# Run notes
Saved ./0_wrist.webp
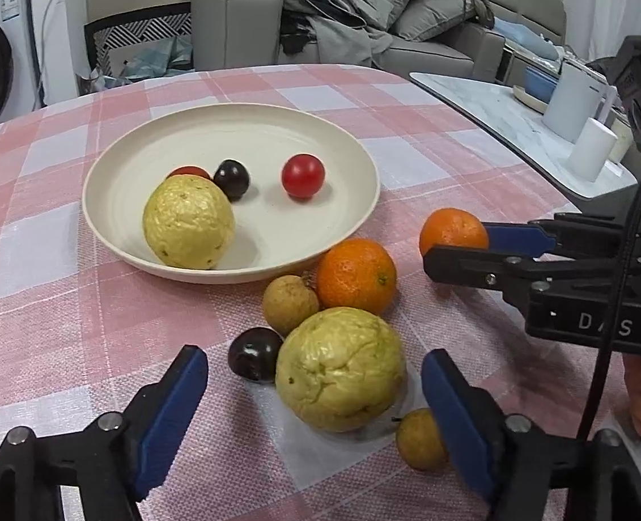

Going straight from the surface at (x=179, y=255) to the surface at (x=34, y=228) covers 5.7in.
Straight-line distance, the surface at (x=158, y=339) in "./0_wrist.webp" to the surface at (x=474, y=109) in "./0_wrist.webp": 32.5in.
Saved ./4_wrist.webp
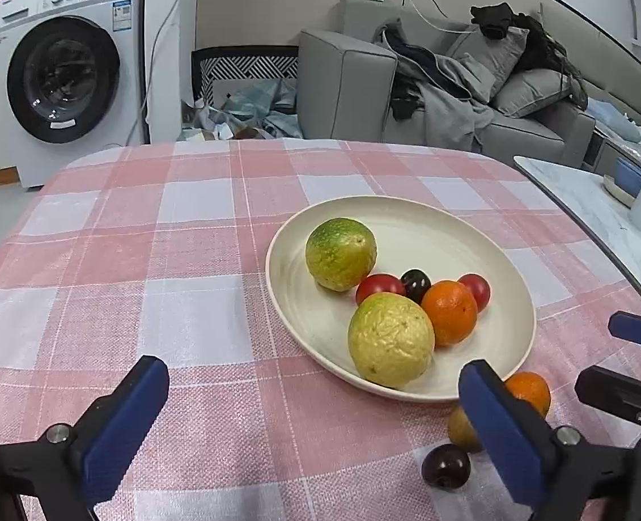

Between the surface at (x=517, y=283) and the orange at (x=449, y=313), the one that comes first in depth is the orange at (x=449, y=313).
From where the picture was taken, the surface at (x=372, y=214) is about 12.1in away.
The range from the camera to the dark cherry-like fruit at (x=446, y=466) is 5.5in.
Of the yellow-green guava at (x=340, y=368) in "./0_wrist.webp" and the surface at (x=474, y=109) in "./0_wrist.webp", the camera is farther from the surface at (x=474, y=109) in "./0_wrist.webp".
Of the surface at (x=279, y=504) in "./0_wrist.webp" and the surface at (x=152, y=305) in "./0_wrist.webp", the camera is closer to the surface at (x=279, y=504) in "./0_wrist.webp".
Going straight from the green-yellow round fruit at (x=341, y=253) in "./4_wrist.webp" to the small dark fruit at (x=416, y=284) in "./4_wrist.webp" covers 2.3in.
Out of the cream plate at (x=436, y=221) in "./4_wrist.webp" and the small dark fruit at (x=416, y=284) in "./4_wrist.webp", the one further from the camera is the cream plate.
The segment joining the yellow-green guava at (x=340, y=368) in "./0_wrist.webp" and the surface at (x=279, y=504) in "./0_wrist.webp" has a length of 2.5in.
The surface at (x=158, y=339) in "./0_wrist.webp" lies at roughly 6.0in from the camera.
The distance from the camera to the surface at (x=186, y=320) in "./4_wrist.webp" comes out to 8.3in.
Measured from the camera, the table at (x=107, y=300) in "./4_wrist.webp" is 8.3in away.
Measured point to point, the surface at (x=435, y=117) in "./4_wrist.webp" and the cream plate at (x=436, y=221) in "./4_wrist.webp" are 36.9in apart.
